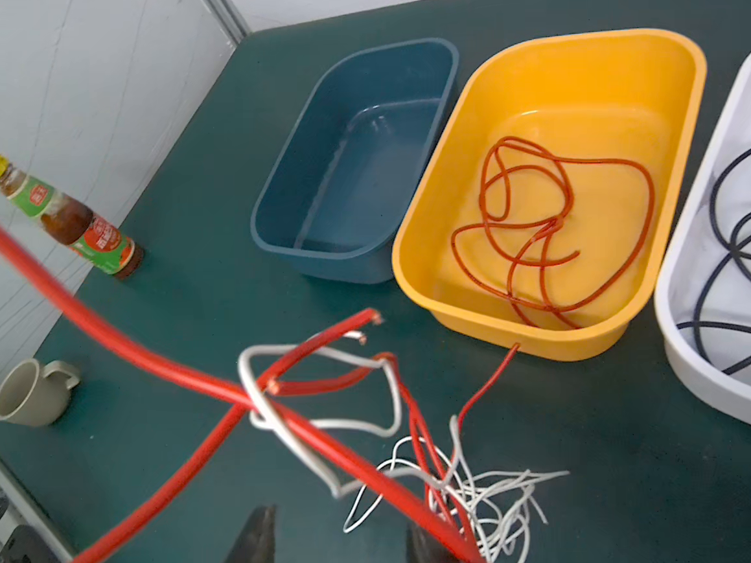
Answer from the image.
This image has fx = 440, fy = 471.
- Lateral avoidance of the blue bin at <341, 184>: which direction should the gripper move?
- left
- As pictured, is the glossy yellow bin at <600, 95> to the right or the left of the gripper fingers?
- right
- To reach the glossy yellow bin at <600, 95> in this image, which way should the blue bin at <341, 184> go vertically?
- up
